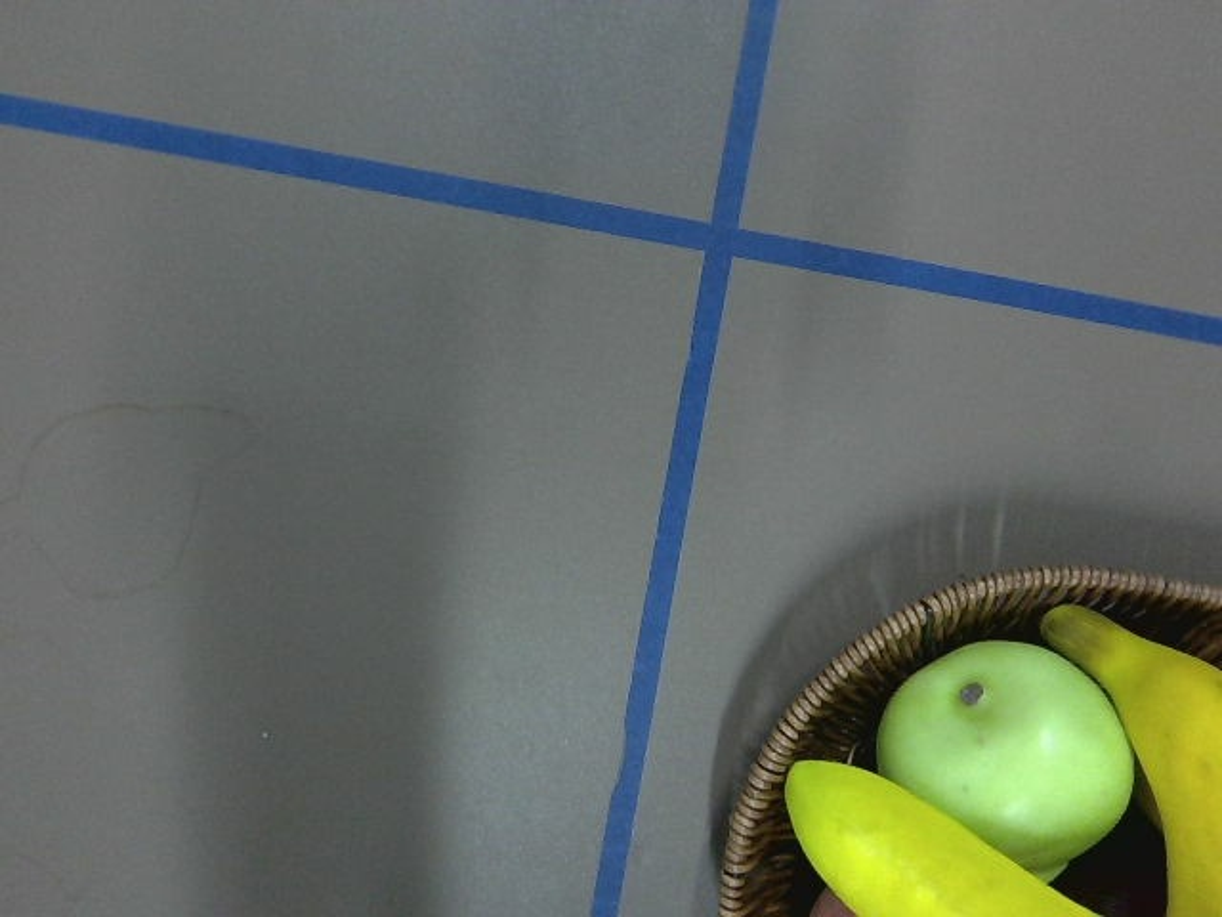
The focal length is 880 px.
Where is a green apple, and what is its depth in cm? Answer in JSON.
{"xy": [999, 734], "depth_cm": 26.7}
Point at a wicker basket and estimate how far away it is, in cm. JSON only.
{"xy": [829, 721], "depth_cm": 30.0}
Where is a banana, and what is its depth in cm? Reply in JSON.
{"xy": [892, 854], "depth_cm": 25.4}
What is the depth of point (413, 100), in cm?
30.6
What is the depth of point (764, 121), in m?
0.313
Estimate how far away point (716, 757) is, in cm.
33.0
